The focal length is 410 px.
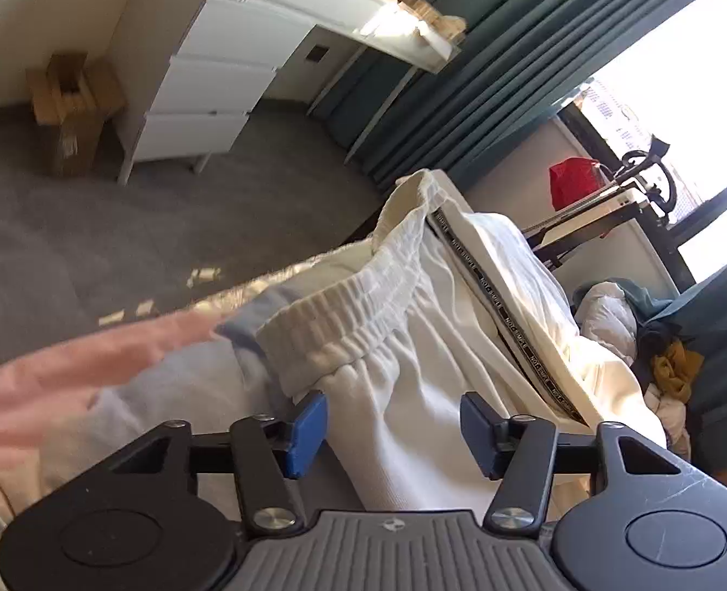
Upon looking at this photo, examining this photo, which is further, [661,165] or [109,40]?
[661,165]

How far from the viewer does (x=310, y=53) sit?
1565 millimetres

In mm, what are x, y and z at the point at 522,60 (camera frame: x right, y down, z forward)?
(657, -1013, 1424)

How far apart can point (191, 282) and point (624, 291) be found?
1.53 m

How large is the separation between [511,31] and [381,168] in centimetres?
92.5

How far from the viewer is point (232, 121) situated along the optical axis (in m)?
1.11

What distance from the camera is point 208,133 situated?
108.5 cm

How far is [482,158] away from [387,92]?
0.55 meters

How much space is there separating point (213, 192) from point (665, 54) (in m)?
2.01

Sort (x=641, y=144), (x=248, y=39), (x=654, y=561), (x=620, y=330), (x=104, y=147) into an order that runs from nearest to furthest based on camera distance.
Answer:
1. (x=654, y=561)
2. (x=248, y=39)
3. (x=104, y=147)
4. (x=620, y=330)
5. (x=641, y=144)

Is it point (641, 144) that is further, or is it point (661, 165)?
point (641, 144)

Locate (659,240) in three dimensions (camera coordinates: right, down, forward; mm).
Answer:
(1335, -258, 1466)

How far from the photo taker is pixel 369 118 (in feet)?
6.02

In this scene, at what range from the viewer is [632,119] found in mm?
1418

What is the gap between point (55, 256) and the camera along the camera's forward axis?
30.81 inches

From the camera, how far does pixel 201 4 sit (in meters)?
0.68

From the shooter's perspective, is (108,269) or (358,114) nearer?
(108,269)

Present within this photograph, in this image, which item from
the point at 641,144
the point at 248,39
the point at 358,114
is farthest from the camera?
the point at 358,114

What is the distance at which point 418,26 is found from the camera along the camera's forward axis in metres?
1.18

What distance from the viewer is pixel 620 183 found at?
119.9 centimetres

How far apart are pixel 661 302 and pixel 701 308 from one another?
188 millimetres

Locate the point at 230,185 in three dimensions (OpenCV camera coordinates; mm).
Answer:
(-472, -385, 1343)

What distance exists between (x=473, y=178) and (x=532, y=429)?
1.81 meters
